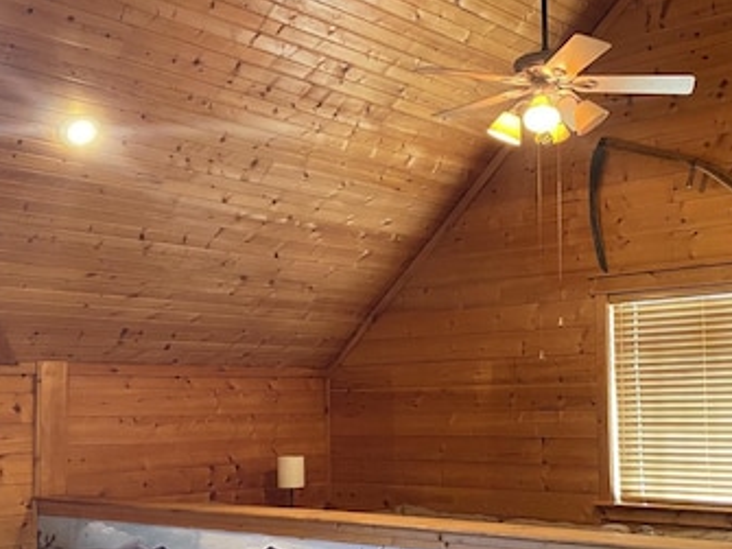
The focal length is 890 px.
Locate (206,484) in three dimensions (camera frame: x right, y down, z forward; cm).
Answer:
(-107, 142, 598)

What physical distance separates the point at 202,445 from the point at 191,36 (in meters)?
2.87

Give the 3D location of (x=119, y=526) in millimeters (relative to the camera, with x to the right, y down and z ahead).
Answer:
(-1291, 1322, 4680)

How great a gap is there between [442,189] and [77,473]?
9.51 feet

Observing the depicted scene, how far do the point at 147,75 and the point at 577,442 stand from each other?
3.18 m

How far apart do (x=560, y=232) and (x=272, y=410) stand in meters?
2.44

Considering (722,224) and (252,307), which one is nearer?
(722,224)

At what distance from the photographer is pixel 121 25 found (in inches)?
158

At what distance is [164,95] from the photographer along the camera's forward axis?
439cm

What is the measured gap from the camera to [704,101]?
5.03 m

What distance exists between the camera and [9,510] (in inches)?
204

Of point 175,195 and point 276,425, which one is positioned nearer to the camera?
point 175,195

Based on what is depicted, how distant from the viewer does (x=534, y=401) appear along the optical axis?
5.57 m

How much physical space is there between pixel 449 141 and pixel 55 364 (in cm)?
273

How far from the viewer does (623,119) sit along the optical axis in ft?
17.6

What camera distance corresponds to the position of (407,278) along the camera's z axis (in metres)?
6.39

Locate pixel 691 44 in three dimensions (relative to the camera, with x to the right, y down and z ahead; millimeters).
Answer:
(1857, -1298, 5097)

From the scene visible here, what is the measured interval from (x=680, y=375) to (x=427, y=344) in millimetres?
1889

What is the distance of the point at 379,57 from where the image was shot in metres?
4.80

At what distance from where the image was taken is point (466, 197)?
6.09m

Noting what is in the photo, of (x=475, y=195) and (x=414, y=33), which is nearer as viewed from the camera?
(x=414, y=33)
